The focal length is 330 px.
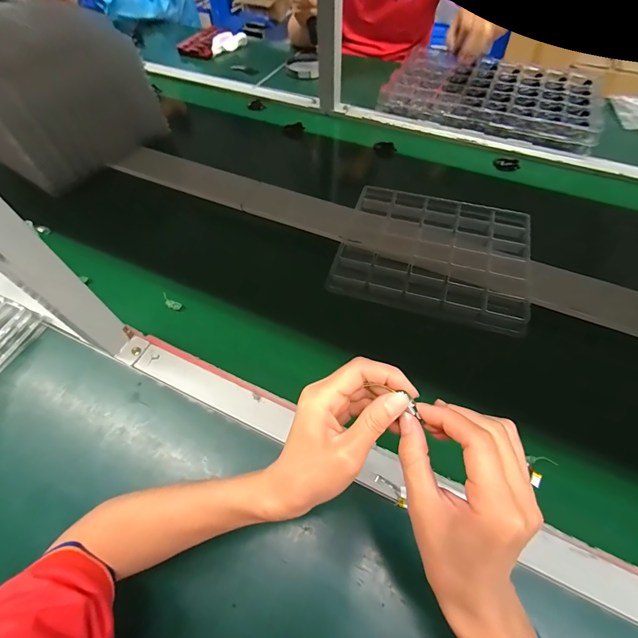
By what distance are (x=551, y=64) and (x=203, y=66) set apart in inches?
37.13

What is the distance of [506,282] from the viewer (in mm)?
490

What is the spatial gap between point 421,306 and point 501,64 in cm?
76.4

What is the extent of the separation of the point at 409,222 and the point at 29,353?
0.611 m

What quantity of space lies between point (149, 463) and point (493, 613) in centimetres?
35.8

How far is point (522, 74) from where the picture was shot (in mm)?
805

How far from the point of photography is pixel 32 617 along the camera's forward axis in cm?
21.1

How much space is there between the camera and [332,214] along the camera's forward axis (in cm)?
59.4

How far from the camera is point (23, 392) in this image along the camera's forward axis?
1.445 ft

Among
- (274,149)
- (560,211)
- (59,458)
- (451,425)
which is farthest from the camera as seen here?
(560,211)

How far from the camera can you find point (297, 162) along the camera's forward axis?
2.984 feet

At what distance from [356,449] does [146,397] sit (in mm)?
333

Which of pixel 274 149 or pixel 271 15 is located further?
pixel 271 15

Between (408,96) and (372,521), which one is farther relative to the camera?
(408,96)

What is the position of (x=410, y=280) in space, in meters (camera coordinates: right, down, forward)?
(0.141, -0.059, 0.513)

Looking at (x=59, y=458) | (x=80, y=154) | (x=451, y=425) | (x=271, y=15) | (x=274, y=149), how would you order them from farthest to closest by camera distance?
(x=271, y=15) > (x=274, y=149) > (x=80, y=154) > (x=59, y=458) > (x=451, y=425)

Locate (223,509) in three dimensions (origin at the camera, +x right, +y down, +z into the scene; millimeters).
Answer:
(-71, 141, 247)

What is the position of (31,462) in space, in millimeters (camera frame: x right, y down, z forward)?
(-341, 170, 395)

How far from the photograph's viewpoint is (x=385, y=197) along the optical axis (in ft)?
1.974

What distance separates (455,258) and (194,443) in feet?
1.496

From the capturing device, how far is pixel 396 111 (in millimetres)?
787

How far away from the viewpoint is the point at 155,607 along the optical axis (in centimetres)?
32.2
